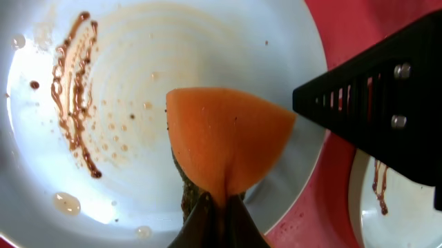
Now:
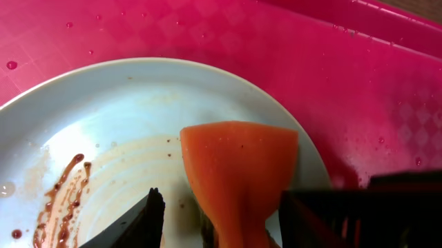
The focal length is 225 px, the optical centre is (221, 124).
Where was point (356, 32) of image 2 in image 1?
out of view
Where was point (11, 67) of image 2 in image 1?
out of view
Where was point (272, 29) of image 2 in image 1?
out of view
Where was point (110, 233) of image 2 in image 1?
on the gripper
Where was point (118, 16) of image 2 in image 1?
out of view
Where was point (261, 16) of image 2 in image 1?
out of view
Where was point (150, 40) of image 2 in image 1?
out of view
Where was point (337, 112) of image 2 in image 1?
[346, 11]
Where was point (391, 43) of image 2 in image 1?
out of view
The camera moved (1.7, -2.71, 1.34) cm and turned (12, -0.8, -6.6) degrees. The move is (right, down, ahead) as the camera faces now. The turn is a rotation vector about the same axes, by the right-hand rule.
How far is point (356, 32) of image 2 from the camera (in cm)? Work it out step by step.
Match in image 1: out of view, so can't triangulate
Estimated depth ≈ 16.1 cm
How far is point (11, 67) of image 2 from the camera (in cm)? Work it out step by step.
Match in image 1: out of view, so can't triangulate
Estimated depth ≈ 10.7 cm
